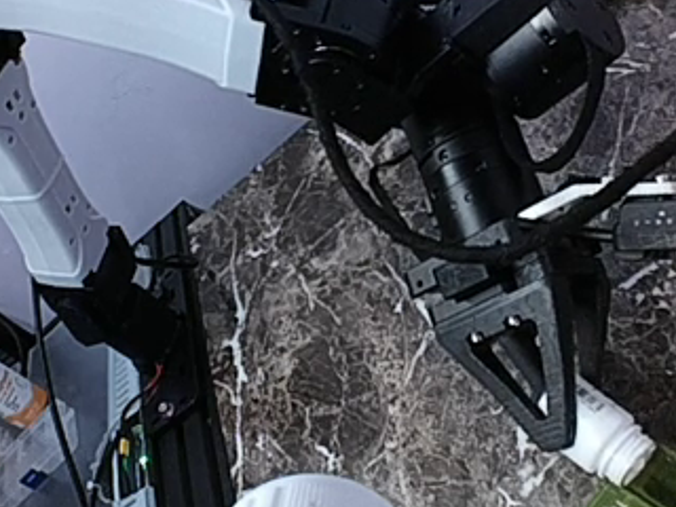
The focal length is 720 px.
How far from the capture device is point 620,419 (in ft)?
1.00

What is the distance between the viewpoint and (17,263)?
81.2 centimetres

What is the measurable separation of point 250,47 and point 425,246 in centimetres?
12.3

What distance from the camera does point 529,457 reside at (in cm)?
38.3

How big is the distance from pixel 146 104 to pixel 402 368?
44.1 cm

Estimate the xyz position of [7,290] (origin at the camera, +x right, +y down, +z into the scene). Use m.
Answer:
(-0.405, 0.051, 0.826)

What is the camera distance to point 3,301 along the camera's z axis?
2.733 ft

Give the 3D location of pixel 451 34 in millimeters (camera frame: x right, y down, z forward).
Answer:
(53, -101, 325)

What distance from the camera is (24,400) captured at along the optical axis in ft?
2.39

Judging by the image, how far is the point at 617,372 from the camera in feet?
1.24

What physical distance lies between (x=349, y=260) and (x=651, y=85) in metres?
0.27

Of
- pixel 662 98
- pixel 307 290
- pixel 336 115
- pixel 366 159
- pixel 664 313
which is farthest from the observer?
pixel 366 159

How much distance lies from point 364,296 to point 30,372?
0.51 m

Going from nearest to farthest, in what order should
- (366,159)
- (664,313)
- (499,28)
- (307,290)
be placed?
(499,28) < (664,313) < (307,290) < (366,159)

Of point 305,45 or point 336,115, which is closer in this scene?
point 305,45

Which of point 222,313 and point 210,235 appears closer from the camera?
point 222,313

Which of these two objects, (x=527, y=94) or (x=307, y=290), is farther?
(x=307, y=290)

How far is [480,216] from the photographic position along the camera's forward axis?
13.39 inches

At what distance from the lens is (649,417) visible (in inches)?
13.80

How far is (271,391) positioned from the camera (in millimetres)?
549

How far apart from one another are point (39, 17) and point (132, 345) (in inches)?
13.94

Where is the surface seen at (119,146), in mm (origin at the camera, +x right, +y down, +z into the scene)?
(-244, -117, 777)

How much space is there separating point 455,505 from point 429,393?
0.08 meters
